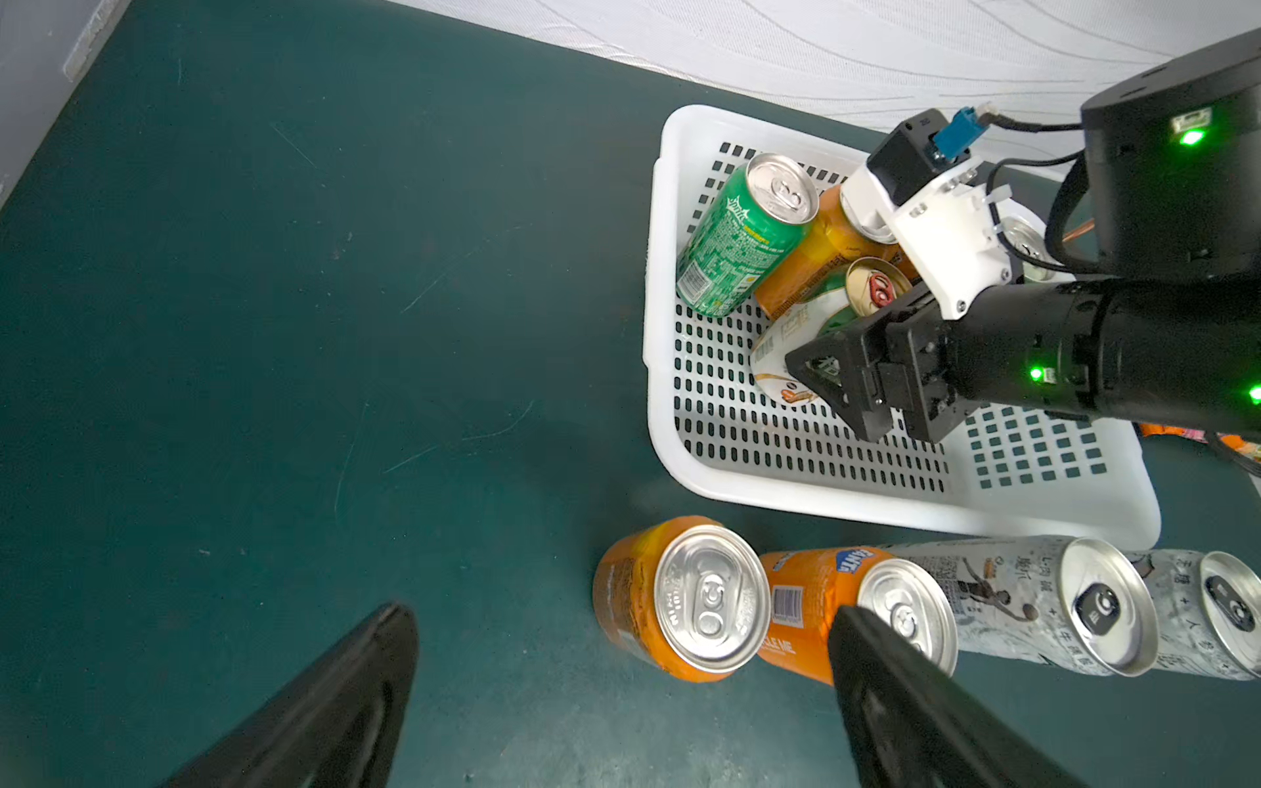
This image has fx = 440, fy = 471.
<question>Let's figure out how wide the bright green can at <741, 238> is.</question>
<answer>About 6.2 cm across.</answer>
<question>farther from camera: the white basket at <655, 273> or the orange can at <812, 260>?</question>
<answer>Probably the orange can.</answer>
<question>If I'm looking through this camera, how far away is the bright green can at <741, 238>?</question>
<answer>Its depth is about 29.2 cm.</answer>
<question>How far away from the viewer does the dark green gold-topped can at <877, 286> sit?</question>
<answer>Somewhere near 27.8 cm.</answer>
